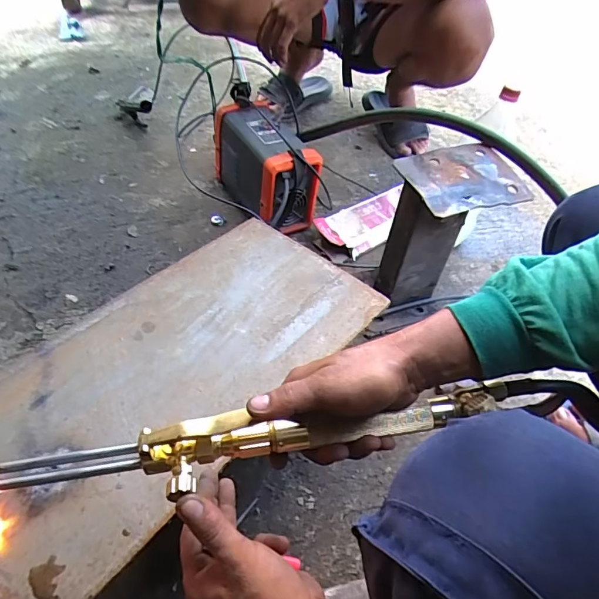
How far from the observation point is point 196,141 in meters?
1.17

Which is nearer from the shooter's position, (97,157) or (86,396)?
(86,396)

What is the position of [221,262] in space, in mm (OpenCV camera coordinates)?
(-112, -54, 635)

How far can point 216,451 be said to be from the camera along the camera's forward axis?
13.27 inches

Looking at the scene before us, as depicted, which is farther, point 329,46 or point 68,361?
point 329,46

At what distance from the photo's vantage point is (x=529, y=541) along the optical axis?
181 mm

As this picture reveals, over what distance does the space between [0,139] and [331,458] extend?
1.24m

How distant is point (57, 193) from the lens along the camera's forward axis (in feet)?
3.17

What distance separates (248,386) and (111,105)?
1.15 m

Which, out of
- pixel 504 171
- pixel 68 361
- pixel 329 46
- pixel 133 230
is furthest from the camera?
pixel 329 46

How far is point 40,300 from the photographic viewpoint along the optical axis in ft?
2.48

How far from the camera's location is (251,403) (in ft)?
1.04

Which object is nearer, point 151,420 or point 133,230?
point 151,420

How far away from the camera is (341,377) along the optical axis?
0.31 meters

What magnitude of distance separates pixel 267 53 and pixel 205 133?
1.281 feet

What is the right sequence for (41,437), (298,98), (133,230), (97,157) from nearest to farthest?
1. (41,437)
2. (133,230)
3. (97,157)
4. (298,98)

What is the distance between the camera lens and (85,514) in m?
0.40

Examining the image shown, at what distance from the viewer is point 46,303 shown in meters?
0.75

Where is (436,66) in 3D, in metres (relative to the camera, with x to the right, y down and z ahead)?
(0.235, -0.400, 0.757)

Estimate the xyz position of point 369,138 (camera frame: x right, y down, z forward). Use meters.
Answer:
(0.199, -0.460, 1.263)

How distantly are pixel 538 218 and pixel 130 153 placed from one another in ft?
3.42

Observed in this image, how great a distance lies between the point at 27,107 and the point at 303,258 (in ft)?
3.65

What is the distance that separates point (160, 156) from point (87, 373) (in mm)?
756
